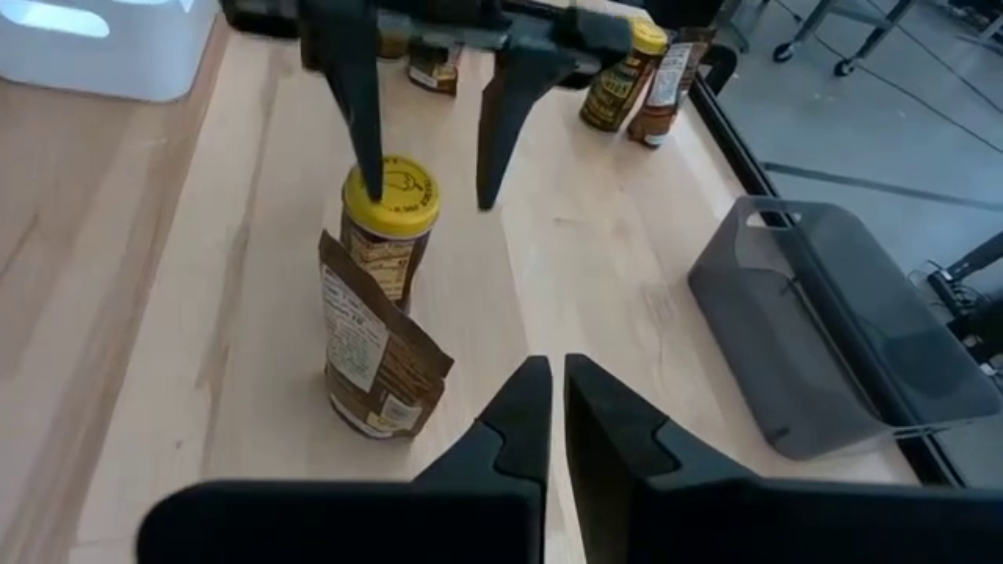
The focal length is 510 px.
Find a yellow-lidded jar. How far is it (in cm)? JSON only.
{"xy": [387, 224], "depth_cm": 24.7}
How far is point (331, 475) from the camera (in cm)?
26.8
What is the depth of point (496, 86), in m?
0.246
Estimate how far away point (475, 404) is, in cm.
31.8
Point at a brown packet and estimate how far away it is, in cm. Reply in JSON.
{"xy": [691, 39], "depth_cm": 49.8}
